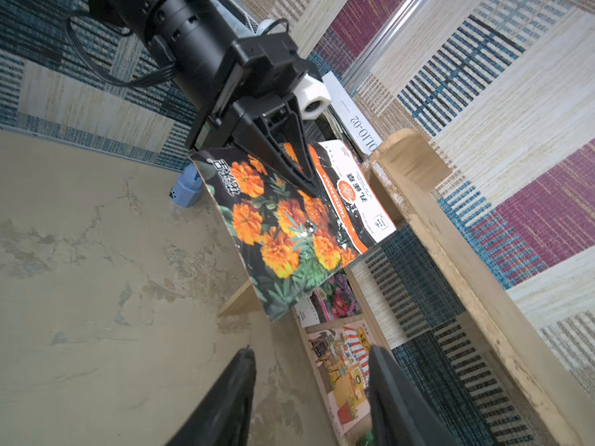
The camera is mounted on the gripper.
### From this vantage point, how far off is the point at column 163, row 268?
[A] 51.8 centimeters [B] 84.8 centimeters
[A] 51.8 centimeters

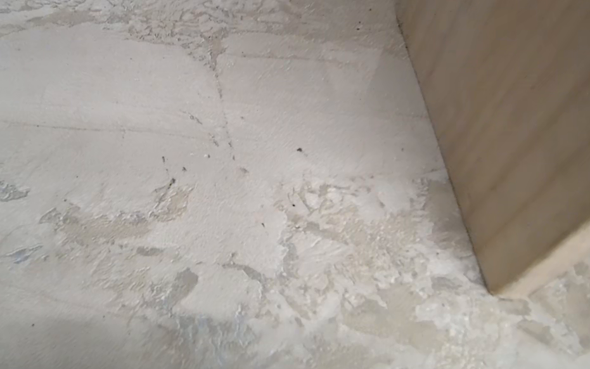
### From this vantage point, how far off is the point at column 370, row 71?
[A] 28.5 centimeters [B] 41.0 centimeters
[A] 28.5 centimeters

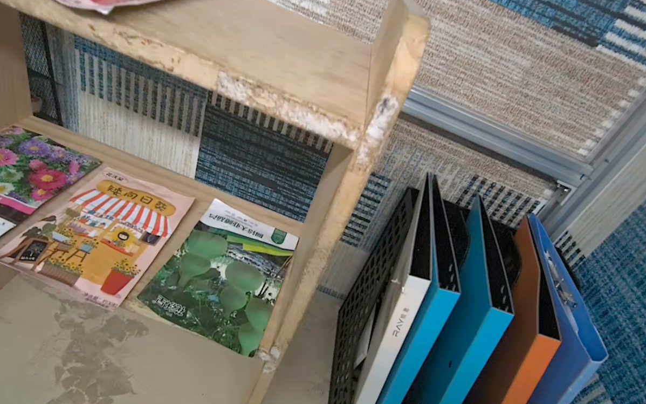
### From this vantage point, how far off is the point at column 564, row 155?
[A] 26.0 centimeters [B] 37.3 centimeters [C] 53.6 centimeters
[C] 53.6 centimeters

